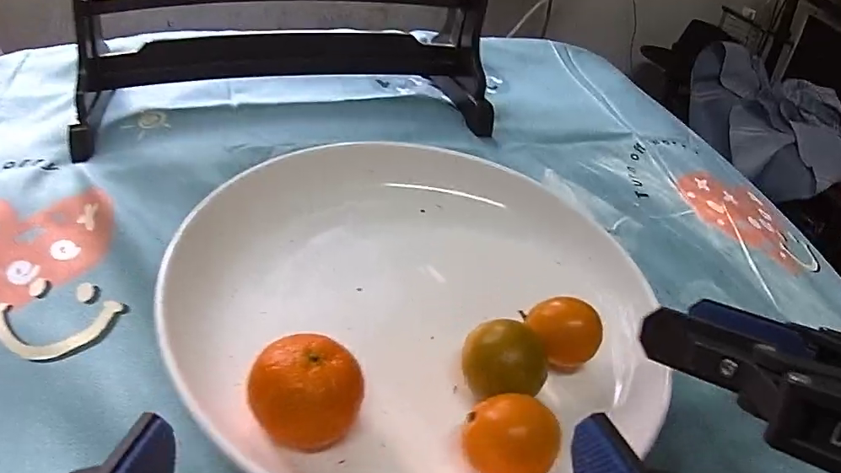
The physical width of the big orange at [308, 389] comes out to 4.4 cm.
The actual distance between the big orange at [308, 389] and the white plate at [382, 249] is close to 13.5 cm.
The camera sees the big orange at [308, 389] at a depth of 18.5 cm.
